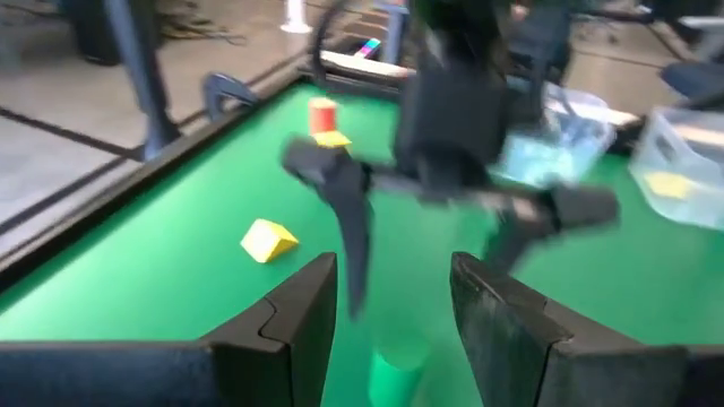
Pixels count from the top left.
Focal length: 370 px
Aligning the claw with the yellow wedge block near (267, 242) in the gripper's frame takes 9.7 centimetres to the left and 8.6 centimetres down.
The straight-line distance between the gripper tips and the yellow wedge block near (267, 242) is 23.7 centimetres.
